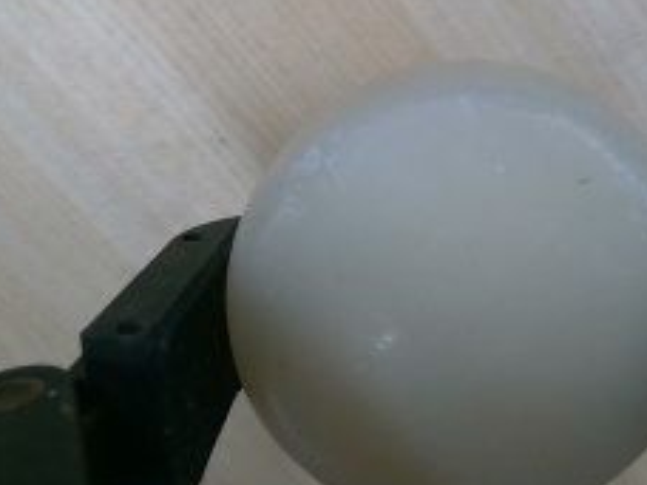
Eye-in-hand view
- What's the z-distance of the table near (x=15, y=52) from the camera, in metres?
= 0.131
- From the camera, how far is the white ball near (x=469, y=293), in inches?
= 2.9
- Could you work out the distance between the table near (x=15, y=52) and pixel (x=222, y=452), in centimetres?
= 9.9
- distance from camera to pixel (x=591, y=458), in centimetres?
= 7.8
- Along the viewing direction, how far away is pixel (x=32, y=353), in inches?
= 5.9
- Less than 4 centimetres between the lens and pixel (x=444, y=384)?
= No.
